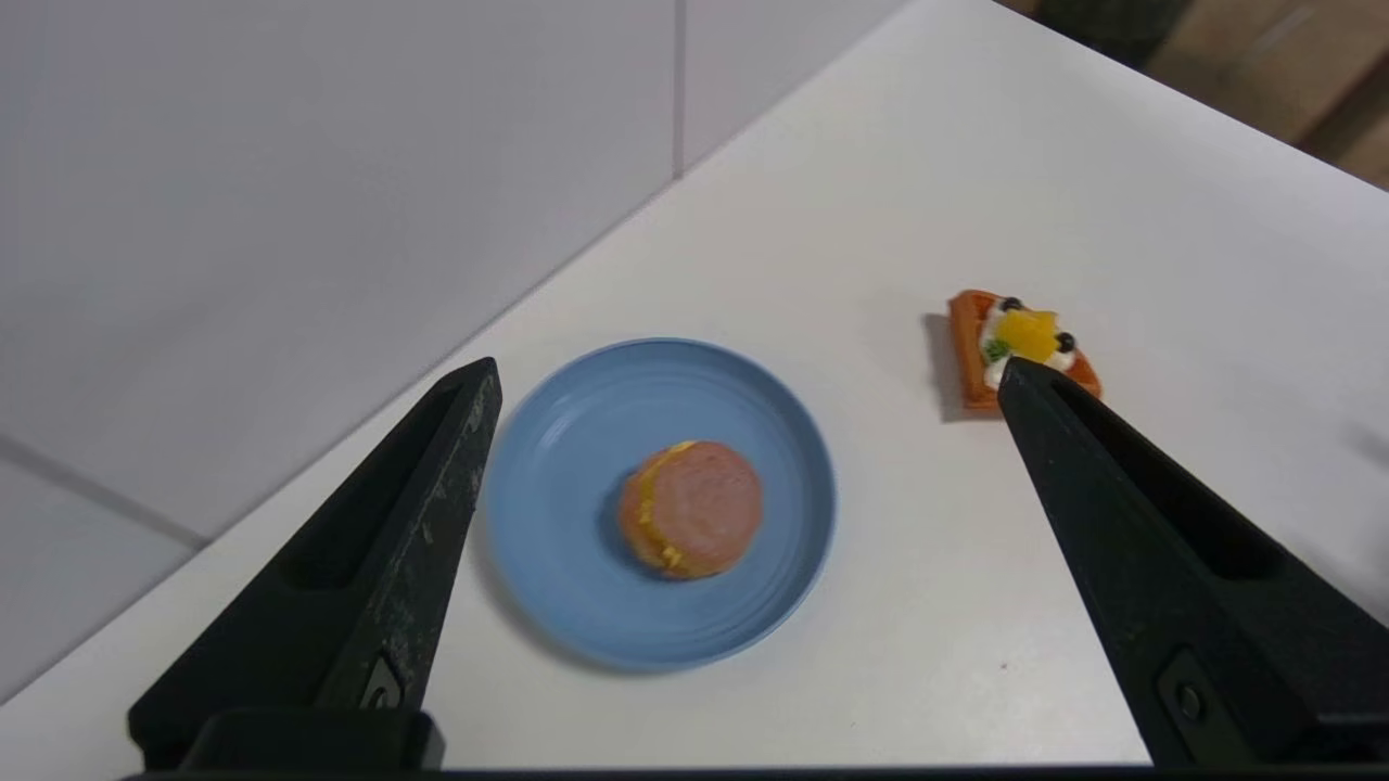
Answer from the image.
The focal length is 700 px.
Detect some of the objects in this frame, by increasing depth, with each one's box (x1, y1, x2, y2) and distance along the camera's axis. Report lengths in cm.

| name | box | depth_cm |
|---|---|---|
| round brown toy food | [619, 441, 762, 579] | 36.8 |
| blue plate | [485, 338, 836, 670] | 42.3 |

